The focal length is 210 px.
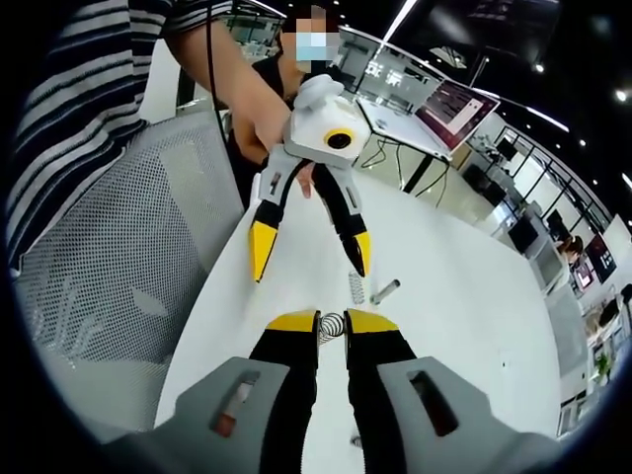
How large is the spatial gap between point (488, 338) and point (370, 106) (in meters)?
0.765

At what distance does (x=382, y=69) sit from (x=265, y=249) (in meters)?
5.376

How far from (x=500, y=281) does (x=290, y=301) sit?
2.103 ft

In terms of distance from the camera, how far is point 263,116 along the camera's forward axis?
0.705 feet

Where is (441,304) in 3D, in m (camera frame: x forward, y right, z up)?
(0.332, 0.221, -0.147)

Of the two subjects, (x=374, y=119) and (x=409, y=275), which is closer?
(x=409, y=275)

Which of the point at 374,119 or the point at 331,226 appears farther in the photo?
the point at 374,119

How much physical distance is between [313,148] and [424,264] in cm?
33.9

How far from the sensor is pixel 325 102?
162 millimetres

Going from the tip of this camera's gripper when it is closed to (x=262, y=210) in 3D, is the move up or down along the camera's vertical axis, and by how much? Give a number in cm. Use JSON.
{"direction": "up", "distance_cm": 7.6}

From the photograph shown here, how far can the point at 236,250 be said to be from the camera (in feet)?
0.898

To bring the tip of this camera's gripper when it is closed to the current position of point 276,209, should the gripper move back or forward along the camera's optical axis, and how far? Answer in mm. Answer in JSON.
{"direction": "forward", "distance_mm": 55}

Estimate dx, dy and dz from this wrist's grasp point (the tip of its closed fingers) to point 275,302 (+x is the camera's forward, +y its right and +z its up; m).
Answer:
(0.117, -0.066, -0.032)

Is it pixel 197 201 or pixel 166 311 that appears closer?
pixel 166 311

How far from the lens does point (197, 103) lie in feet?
6.982

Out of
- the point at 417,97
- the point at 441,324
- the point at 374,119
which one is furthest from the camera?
the point at 417,97

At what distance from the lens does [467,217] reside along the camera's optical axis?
2.472 m

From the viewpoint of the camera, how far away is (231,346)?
184 mm

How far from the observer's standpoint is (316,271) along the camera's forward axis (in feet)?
0.980

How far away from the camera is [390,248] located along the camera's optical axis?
1.291 ft

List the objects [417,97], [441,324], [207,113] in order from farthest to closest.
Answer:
[417,97] > [441,324] > [207,113]

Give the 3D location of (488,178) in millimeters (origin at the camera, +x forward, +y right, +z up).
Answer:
(3440, 3543, 1054)

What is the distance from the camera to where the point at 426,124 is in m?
0.636

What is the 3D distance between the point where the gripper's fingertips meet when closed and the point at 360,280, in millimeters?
196

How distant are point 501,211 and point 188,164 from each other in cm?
551.0

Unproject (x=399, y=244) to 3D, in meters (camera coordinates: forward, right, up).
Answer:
(0.411, 0.153, -0.036)

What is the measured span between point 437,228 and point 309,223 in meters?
0.372
